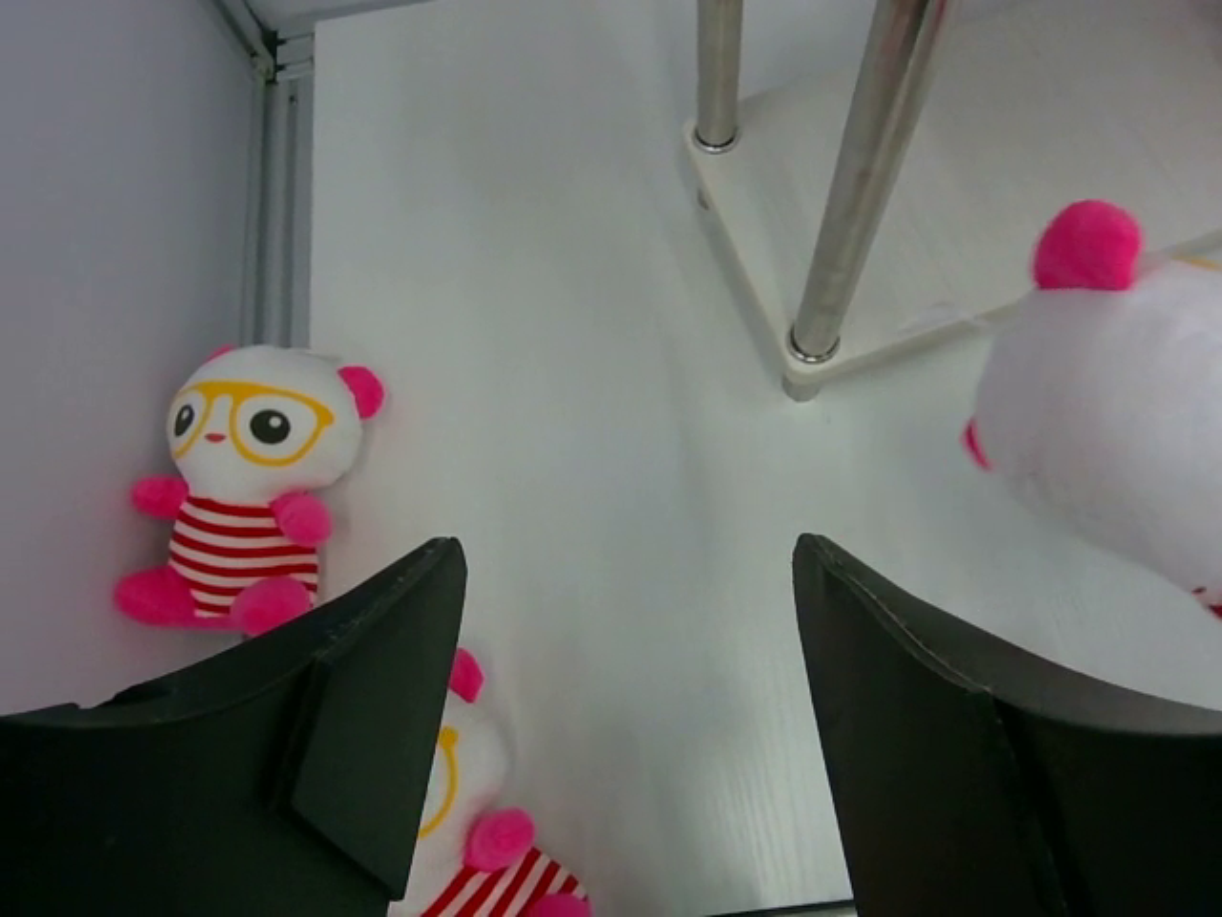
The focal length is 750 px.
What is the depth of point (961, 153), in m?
0.459
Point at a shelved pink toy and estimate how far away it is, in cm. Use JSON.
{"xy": [478, 864], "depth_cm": 35.2}
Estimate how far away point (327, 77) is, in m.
0.615
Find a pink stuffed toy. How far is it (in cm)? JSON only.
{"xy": [264, 421], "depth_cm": 43.1}
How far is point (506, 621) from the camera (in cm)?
46.1
